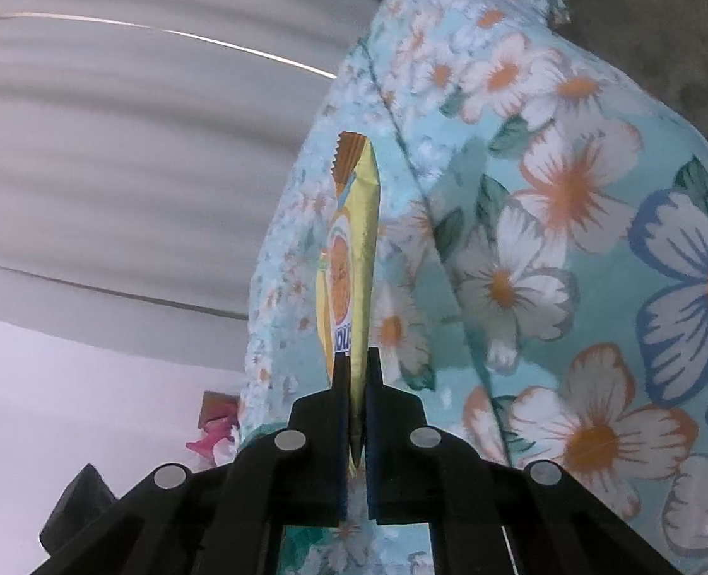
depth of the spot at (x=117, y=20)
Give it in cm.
74.1
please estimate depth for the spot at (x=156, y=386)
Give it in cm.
133.6
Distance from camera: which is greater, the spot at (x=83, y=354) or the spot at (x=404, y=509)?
spot at (x=83, y=354)
